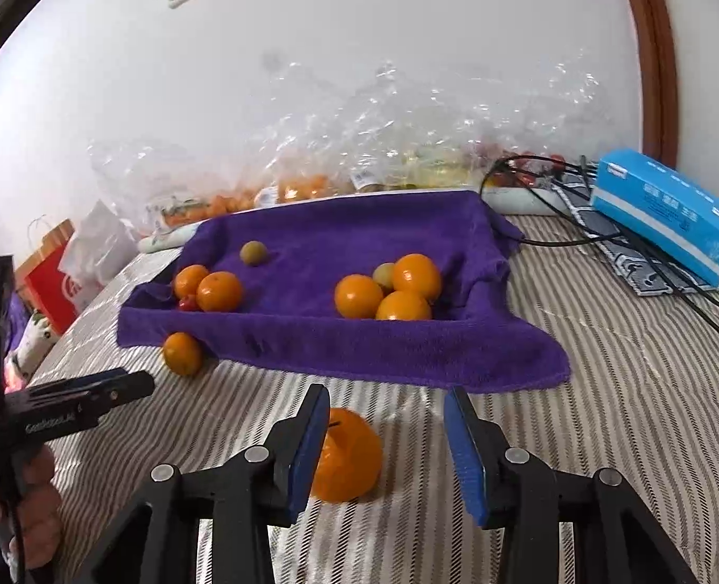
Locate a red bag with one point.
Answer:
[50,279]

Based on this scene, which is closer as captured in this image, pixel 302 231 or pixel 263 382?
pixel 263 382

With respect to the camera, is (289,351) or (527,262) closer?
(289,351)

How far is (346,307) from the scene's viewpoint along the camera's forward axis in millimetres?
210

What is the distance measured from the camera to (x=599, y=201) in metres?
0.238

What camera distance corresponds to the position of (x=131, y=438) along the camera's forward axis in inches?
6.87

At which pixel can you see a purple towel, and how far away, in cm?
(360, 237), 33.4 cm

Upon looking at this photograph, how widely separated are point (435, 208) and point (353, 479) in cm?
27.1

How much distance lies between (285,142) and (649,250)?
1.614 ft

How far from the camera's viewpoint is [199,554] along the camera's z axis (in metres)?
0.106

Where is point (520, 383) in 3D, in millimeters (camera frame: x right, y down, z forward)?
(85, 48, 152)

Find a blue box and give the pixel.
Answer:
(665, 211)

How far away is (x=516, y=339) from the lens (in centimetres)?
15.1

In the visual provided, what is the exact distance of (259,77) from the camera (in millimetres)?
447

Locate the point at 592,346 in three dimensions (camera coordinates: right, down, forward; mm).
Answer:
(145, 33, 163)

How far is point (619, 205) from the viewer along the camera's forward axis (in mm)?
218

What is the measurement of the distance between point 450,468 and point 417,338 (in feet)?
0.220

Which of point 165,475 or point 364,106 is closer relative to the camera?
point 165,475

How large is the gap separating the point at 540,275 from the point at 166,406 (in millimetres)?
308

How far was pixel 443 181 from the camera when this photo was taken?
0.331 meters
